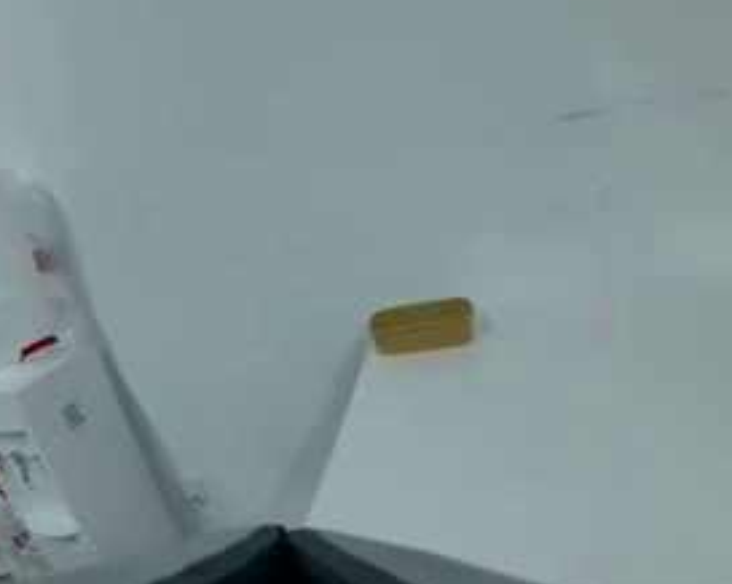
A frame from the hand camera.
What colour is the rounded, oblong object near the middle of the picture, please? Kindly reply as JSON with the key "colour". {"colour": "golden brown"}
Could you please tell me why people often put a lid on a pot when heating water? A lid keeps heat and steam in, so the water heats up faster.
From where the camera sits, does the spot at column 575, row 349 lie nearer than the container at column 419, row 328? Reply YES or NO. YES
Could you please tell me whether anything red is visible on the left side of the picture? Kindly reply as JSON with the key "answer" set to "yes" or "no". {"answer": "yes"}
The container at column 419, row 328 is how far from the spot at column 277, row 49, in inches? around 23.3 inches
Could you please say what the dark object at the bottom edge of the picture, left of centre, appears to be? Part of the gripper
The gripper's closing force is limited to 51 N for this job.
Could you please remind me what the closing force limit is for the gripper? The gripper's closing force limit is 51 N.
